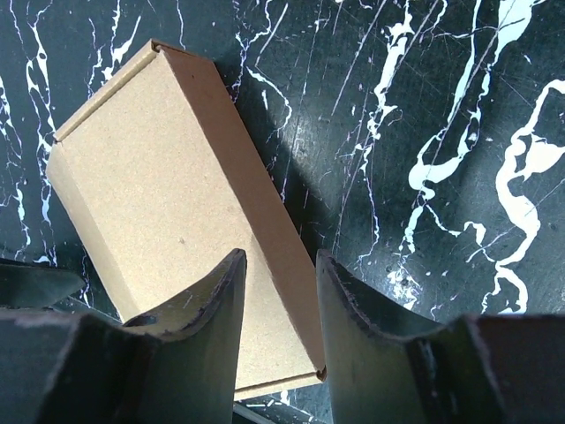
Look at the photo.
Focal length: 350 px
What's the sideways correction so the jaws line up with the box at (160, 178)?
a. 6.3 cm to the right b. 6.3 cm to the left
b

Along the gripper's forward direction, how far do the fingertips have left to the box at (160, 178)?
a. 8.4 cm b. 4.8 cm c. 14.7 cm d. 25.7 cm
b

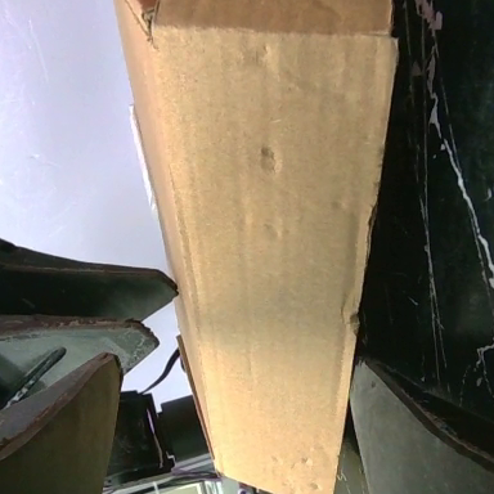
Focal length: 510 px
What's the sideways correction so the jaws line up with the box at (260, 86)? (Unit: centimeters)
0.5 cm to the right

Along the gripper's forward direction, how far do the fingertips have left to the box at (260, 86)? (Unit: centimeters)
1.2 cm

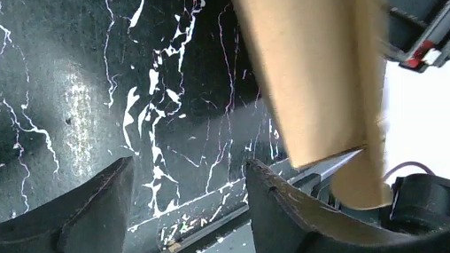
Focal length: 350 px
What's the sideways correction so the jaws line up with the box at (284, 19)?
a. 5.2 cm to the right b. 5.2 cm to the left
a

Along the gripper's forward direction, how far do the fingertips have left to the box at (284, 19)?
a. 64.0 cm b. 16.3 cm c. 8.3 cm d. 32.4 cm
c

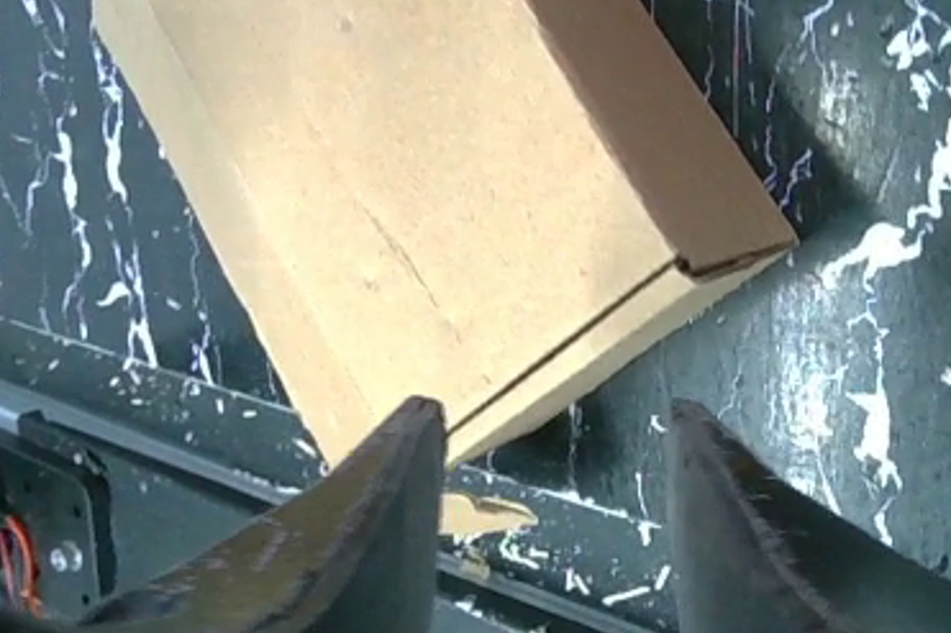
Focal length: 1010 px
What's the sideways correction so the jaws line up with the box at (460, 175)?
a. 2.0 cm to the right b. 2.0 cm to the left
b

Along the gripper's forward direction, how far do the fingertips have left to the box at (460, 175)?
a. 7.2 cm b. 4.1 cm c. 22.1 cm d. 12.6 cm
a

